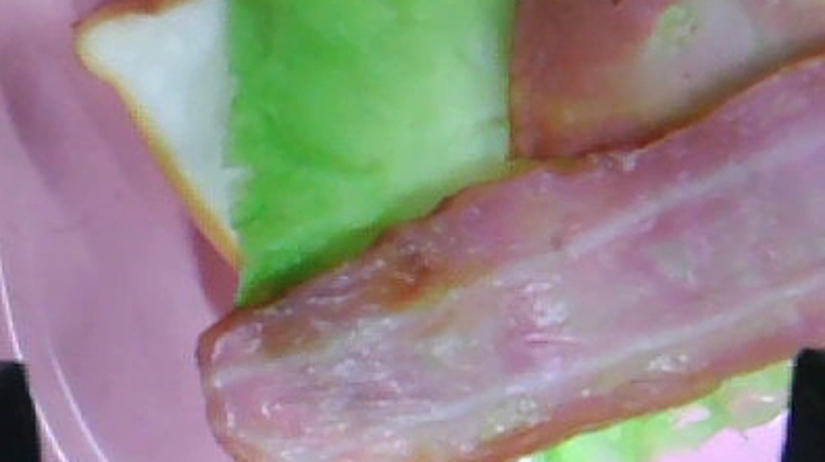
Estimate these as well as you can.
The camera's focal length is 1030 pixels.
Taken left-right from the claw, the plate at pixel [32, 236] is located 6 cm to the left.
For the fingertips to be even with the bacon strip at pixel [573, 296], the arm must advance 4 cm.
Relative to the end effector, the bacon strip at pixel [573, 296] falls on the right.
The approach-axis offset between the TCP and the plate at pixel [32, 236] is 5 cm.
